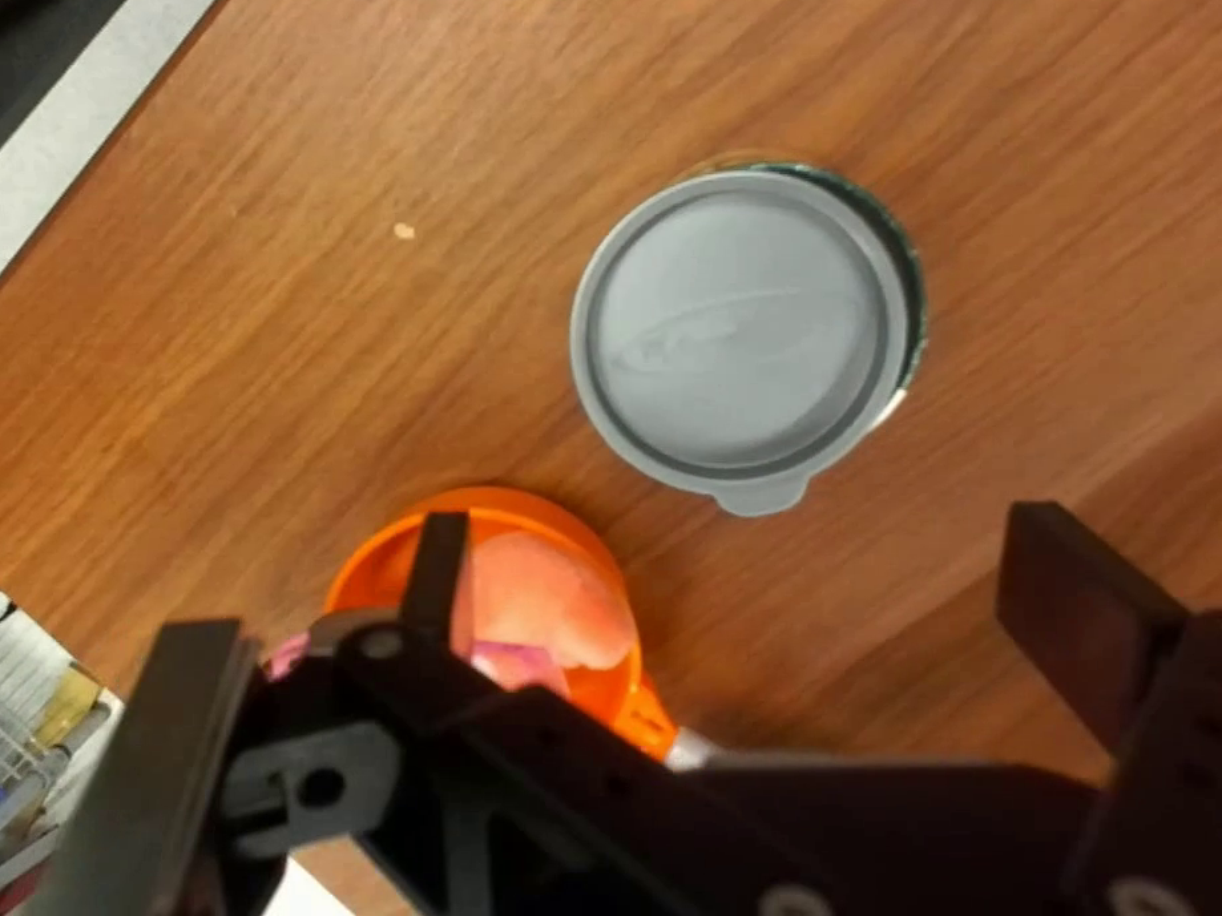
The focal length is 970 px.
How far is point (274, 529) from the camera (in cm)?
29.8
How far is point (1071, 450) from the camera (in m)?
0.25
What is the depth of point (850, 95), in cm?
23.3
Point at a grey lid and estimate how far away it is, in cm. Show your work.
Location: (739, 333)
Endpoints: (613, 450), (878, 203)
Size in pixels = √((878 - 613)² + (450 - 203)²) = 362 px
True size ≈ 7.1 cm
Distance from the camera = focal length · true size / size in pixels = 970 · 7.1 / 362 = 19.0 cm
